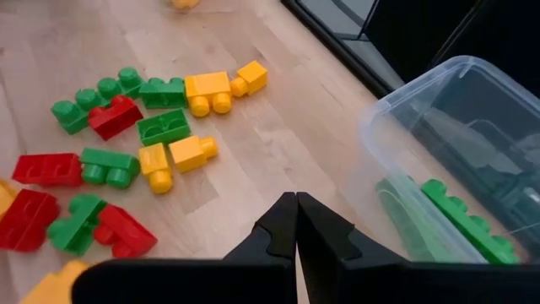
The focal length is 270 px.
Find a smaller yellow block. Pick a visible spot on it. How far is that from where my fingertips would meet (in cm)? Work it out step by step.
Where the fingertips would meet: at (297, 200), depth ≈ 10.9 cm
Smaller yellow block: at (191, 150), depth ≈ 35.0 cm
Forward = object depth − fingertip depth = 35.0 − 10.9 = 24.1 cm
Right of the fingertips ≈ -11.2 cm
Down from the fingertips ≈ -2.3 cm
Straight-line distance = √(forward² + right² + down²) = √(24.1² + (-11.2)² + (-2.3)²) = 26.7 cm
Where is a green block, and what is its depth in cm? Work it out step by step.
Location: (70, 230)
Edges: (64, 250), (85, 194)
Size in pixels = √((85 − 64)² + (250 − 194)²) = 60 px
Physical size ≈ 6.2 cm
Distance from the camera = focal length × physical size / size in pixels = 270 × 6.2 / 60 = 27.9 cm
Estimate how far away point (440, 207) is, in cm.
33.9
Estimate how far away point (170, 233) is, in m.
0.330
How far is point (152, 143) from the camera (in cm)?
35.3
